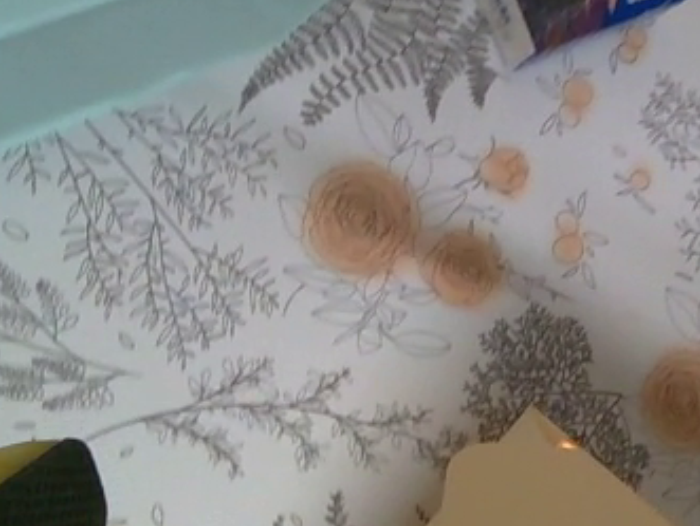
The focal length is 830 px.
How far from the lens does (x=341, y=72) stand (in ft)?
0.955

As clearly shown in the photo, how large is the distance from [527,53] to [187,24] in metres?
0.115

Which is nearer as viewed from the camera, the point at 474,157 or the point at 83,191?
the point at 83,191

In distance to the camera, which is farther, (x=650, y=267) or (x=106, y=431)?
(x=650, y=267)

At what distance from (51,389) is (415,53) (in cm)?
16.2

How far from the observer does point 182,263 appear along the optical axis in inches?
11.02

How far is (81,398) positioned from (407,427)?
0.104 meters

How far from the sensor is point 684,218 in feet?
1.041

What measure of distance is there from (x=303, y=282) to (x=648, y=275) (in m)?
0.134

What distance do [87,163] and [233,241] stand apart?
0.051 meters

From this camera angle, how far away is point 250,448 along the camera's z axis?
283 millimetres

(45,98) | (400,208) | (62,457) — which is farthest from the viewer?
(400,208)

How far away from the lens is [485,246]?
0.300 meters

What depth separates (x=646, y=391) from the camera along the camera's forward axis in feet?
1.023

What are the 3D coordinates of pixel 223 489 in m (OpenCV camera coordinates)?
(-0.039, 0.071, 0.281)

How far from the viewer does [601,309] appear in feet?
1.012

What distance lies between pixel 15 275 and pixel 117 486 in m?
0.072

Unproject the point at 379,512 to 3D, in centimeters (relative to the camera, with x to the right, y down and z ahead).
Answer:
(1.1, 8.4, 29.0)

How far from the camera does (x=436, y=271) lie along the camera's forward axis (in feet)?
0.972

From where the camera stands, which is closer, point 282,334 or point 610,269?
point 282,334

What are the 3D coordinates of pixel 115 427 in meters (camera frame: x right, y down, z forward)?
(-0.071, 0.050, 0.275)

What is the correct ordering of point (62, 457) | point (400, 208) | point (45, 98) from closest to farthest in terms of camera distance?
point (62, 457)
point (45, 98)
point (400, 208)

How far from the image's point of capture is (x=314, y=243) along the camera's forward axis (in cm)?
28.8
